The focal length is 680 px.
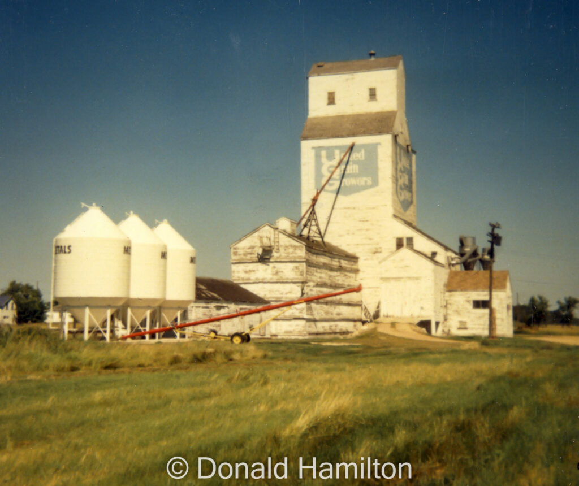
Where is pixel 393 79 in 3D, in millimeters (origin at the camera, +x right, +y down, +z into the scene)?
(9076, -14318, 59656)

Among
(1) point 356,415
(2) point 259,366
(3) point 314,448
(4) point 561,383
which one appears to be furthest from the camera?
(2) point 259,366

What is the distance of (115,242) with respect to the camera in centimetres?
2847

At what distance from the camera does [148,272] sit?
30.8 metres

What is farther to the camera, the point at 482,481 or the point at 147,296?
the point at 147,296

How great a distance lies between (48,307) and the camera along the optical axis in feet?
236

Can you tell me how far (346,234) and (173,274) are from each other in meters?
26.7

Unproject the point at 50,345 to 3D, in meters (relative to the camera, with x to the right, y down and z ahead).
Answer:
(-7.50, 3.22, 21.41)

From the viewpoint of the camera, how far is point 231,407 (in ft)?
37.9

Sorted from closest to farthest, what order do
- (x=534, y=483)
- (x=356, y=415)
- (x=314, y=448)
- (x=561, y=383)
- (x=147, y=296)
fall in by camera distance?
(x=534, y=483) → (x=314, y=448) → (x=356, y=415) → (x=561, y=383) → (x=147, y=296)

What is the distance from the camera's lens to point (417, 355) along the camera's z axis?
26.1 metres

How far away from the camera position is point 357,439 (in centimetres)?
906

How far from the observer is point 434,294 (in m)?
52.2

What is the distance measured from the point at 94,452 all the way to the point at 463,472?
4.30 metres

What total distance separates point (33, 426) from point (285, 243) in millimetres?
39701

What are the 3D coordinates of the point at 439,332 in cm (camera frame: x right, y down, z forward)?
(1176, 700, 5362)

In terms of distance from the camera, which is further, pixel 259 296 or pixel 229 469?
pixel 259 296

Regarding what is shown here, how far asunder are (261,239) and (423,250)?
572 inches

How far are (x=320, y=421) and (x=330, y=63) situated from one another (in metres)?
56.0

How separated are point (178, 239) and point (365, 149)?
1055 inches

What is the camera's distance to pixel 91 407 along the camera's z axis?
38.1ft

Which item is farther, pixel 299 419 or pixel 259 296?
pixel 259 296

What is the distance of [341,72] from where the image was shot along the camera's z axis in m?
60.7
